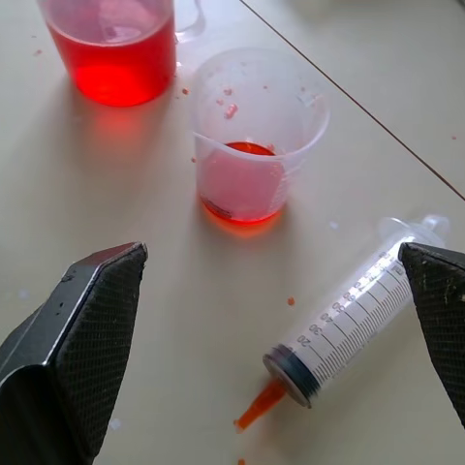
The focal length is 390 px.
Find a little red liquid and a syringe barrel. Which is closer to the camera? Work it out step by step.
Little red liquid: at (140, 52), depth ≈ 26.6 cm
Syringe barrel: at (317, 353), depth ≈ 21.5 cm
Compare the depths: 21.5 < 26.6
Closer: syringe barrel
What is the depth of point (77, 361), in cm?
6.3
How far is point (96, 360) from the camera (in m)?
0.069
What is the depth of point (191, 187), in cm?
28.7
